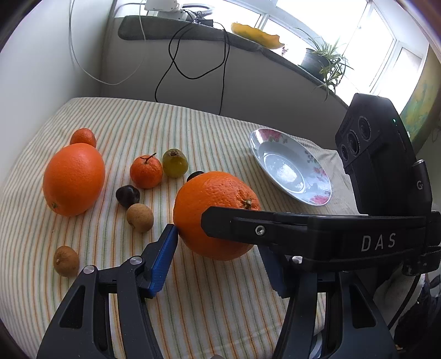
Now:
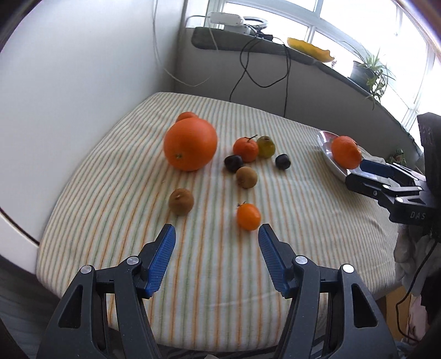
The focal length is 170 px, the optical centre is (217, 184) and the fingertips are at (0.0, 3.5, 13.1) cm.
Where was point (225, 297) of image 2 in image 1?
out of view
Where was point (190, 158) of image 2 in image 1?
[67, 205]
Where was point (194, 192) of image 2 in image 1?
[82, 244]
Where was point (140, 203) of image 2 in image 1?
[37, 259]
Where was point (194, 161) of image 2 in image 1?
[73, 206]
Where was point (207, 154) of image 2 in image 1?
[88, 194]
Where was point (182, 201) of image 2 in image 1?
[62, 266]
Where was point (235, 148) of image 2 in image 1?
[131, 172]
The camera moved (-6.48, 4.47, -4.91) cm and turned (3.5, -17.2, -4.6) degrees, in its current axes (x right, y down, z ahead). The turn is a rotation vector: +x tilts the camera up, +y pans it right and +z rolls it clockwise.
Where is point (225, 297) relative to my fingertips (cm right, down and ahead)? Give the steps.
Match in image 1: out of view, so can't triangulate
Depth ~ 12.2 cm
Right of the camera ~ 0.7 cm
Down from the camera ~ 9.6 cm
From the fingertips = (right, down, depth) - fingertips = (0.7, 9.6, 12.2) - (0.0, 3.5, 13.1) = (0.7, 6.1, -0.9) cm
Is that point where the fingertips would close? no
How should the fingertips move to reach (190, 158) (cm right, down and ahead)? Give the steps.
Match in image 1: (67, 205)
Lens distortion: too large to triangulate
Depth ~ 18.2 cm
Right of the camera = (x - centre x) * depth / focal length = (190 - 217) * 18.2 / 170 = -2.9 cm
Down from the camera = (y - centre y) * depth / focal length = (158 - 184) * 18.2 / 170 = -2.8 cm
From the fingertips = (right, down, depth) - fingertips = (-2.9, -2.8, 18.2) - (0.0, 3.5, 13.1) = (-2.9, -6.3, 5.1) cm
Is that point where the fingertips would close? no
